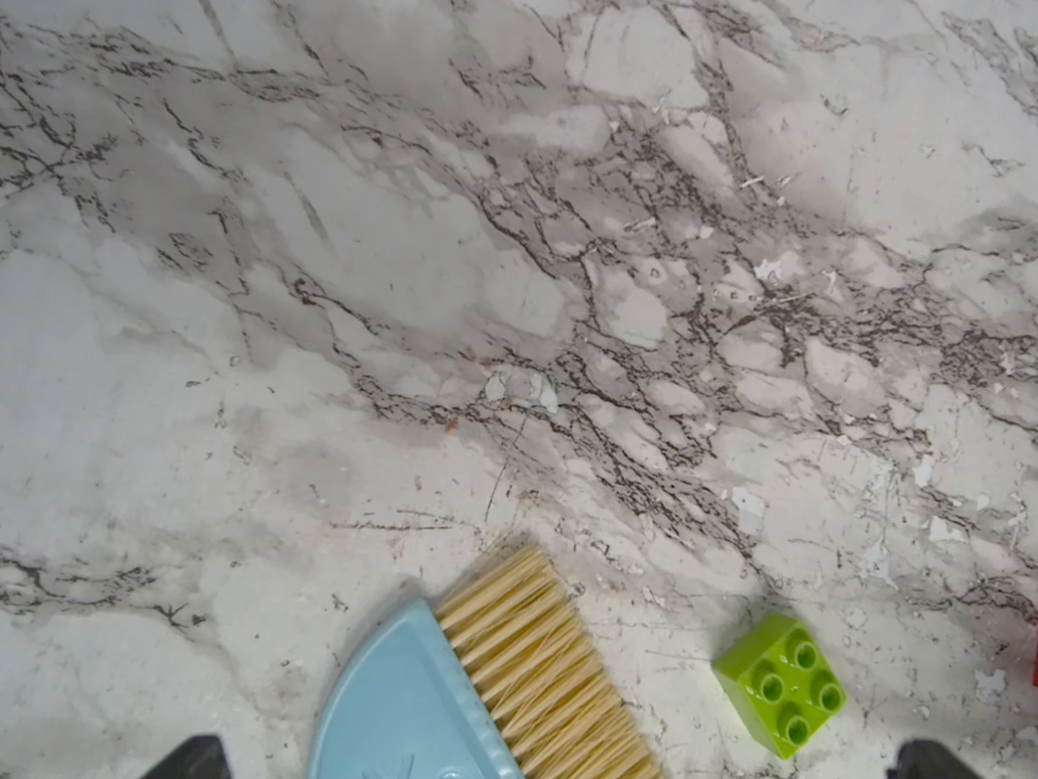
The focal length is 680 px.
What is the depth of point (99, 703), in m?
0.20
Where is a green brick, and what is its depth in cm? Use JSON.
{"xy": [784, 690], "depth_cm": 22.8}
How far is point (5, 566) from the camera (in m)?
0.20
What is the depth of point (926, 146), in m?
0.30
